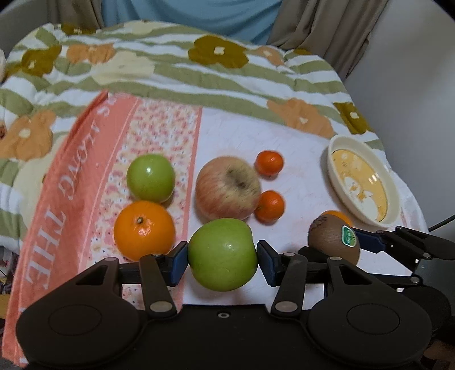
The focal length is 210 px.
**Question:** If you nudge a selection box from the green apple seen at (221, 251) to the brown kiwi on this image using arrow keys, do you press left or right?
**Answer:** right

**Question:** When the wrist drifts left in the image from above the green apple, is it going toward or away from the brown kiwi?
**Answer:** away from

